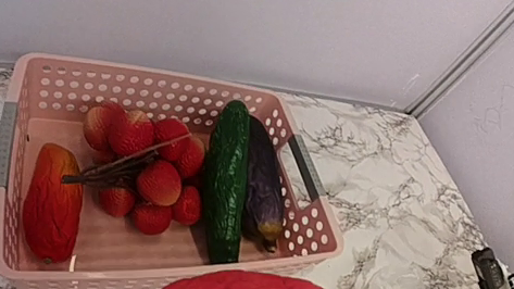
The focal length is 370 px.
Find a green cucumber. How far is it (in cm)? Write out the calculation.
Location: (224, 179)
Endpoints: (203, 181), (246, 183)
Size in the image = √((246 - 203)² + (183 - 181)²) = 43 px
True size ≈ 4.0 cm
Distance = focal length · true size / size in the image = 370 · 4.0 / 43 = 34.4 cm
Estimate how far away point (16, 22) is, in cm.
34.0
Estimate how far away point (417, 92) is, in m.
0.808
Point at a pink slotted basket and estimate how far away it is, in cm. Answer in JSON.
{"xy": [53, 88], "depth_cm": 31.9}
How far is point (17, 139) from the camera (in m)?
0.267
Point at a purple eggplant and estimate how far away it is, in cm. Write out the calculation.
Location: (263, 210)
Endpoints: (260, 243), (269, 134)
Size in the image = √((269 - 260)² + (243 - 134)²) = 109 px
True size ≈ 11.7 cm
Distance = focal length · true size / size in the image = 370 · 11.7 / 109 = 39.7 cm
